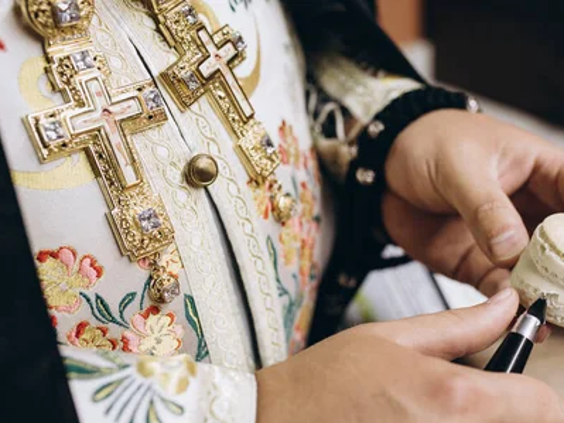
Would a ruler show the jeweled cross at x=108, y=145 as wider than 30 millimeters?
yes

